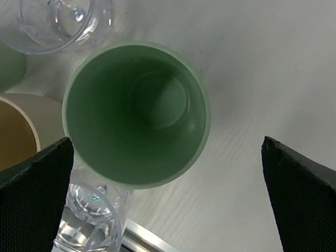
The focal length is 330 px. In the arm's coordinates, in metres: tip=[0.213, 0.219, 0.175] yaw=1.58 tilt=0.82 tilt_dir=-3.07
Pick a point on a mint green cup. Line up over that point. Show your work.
Mint green cup: pixel (135, 113)
Spot straight below the gripper: (178, 112)
Error right in the picture ~ -0.041 m
Error up in the picture ~ -0.001 m
Picture right, in the arm's axes = (cos(yaw), sin(yaw)) = (cos(1.58), sin(1.58)) = (-0.009, 1.000)
Picture up, in the arm's axes = (-sin(yaw), cos(yaw)) = (-1.000, -0.009)
Move = error right * picture right + error up * picture up = -0.041 * (-0.009, 1.000) + (-0.001) * (-1.000, -0.009) = (0.001, -0.041) m
Target = tip + move = (0.213, 0.219) + (0.001, -0.041) = (0.214, 0.178) m
Length of the move = sqrt(0.001**2 + (-0.041)**2) = 0.041 m
Lined up already (within 0.02 m)? 0.041 >= 0.02, so no
